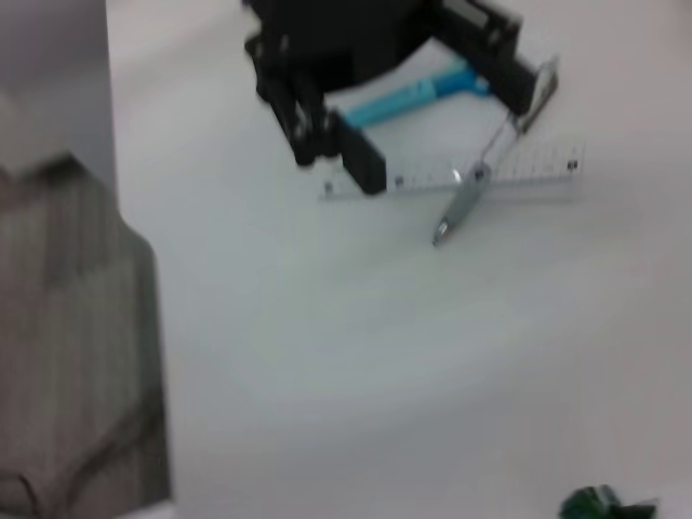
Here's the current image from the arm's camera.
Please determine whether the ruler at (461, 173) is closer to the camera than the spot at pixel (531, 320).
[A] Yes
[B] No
[B] No
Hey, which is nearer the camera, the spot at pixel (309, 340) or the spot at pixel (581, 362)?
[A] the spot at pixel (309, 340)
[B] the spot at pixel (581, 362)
[B] the spot at pixel (581, 362)
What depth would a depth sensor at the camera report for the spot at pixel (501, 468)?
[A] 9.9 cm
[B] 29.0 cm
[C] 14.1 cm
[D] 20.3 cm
[B] 29.0 cm
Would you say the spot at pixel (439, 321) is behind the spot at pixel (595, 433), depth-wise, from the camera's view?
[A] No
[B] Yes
[B] Yes
